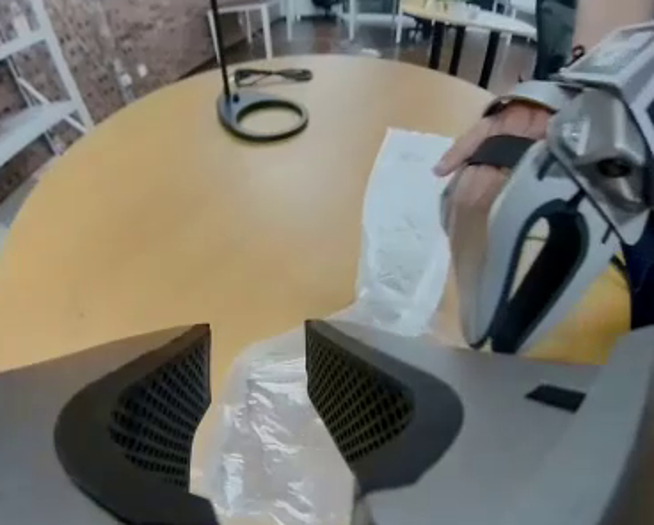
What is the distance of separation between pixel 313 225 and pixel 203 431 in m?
0.228

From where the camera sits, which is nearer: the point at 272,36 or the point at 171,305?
the point at 171,305

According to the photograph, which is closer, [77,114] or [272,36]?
[77,114]

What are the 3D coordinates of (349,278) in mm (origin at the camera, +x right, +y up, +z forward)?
(22, -16, 277)

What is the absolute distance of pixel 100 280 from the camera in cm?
24.3

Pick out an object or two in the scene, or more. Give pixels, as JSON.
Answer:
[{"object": "film", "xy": [265, 435]}]

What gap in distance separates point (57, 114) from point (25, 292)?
4.554ft

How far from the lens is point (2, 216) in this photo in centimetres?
85.9

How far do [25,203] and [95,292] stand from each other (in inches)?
11.75

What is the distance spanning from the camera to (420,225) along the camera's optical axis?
315 mm

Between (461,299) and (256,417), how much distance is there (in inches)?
6.62

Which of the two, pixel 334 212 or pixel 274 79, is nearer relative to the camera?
pixel 334 212

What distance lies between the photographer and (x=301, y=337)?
0.795 ft

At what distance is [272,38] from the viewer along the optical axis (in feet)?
10.868

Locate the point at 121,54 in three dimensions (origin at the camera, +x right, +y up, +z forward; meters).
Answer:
(-1.684, 1.712, 1.375)

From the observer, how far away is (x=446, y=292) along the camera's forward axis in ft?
0.893

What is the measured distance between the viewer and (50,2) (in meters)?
0.605

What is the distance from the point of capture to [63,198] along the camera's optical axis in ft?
0.977
